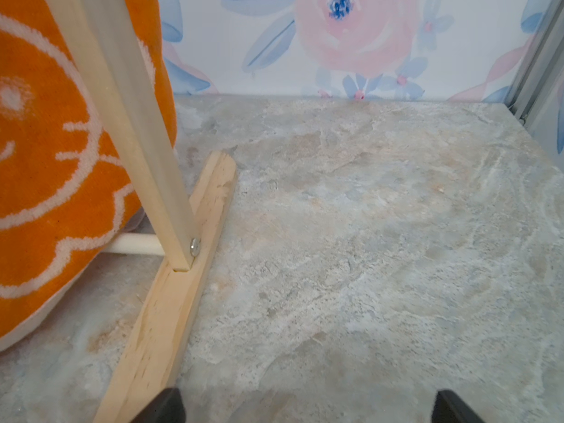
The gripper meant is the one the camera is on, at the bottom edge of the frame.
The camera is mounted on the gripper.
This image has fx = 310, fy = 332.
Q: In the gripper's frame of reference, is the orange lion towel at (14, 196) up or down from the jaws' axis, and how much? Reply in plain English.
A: Looks like 1.2 inches up.
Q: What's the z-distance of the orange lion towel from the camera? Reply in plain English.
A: Roughly 6.3 inches.
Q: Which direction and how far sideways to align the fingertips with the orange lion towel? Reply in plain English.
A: 6.2 inches left, roughly.
